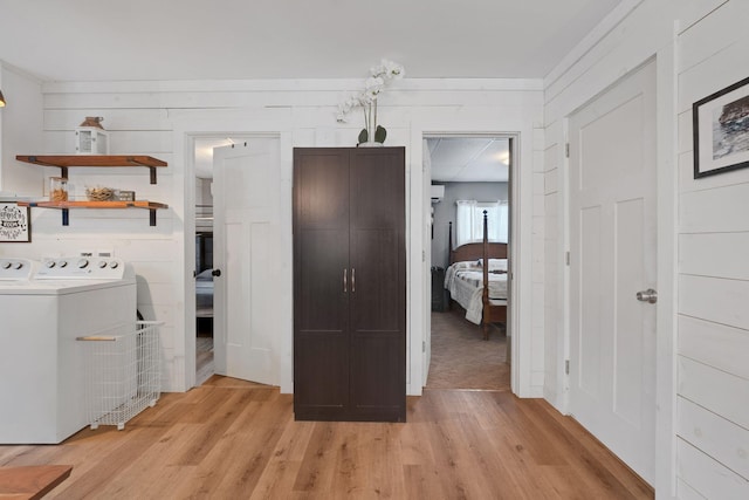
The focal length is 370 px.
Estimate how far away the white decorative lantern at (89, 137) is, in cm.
276.0
